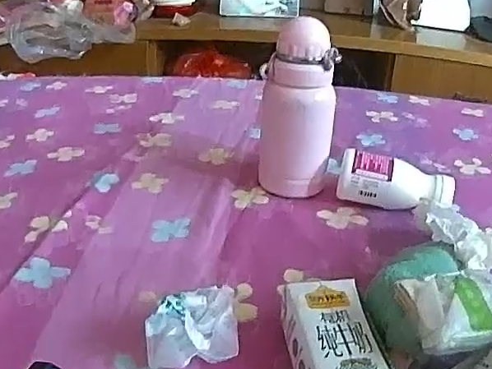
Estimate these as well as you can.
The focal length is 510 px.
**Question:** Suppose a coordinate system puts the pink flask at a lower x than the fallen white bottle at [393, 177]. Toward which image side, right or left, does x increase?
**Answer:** right

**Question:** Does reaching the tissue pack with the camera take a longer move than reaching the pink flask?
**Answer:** no

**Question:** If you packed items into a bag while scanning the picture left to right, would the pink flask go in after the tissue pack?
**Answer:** no

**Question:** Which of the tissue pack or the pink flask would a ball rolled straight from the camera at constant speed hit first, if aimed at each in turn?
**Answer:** the tissue pack

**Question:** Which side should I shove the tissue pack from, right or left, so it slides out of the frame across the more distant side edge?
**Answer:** right

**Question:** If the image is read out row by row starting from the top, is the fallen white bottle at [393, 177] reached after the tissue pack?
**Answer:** no

